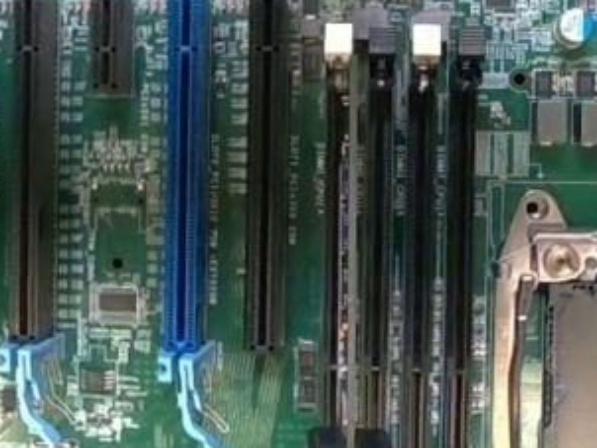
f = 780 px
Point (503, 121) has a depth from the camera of twenty centimetres.
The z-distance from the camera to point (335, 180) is twenty centimetres.
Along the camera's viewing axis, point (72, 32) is twenty centimetres out.
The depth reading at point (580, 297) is twenty centimetres.
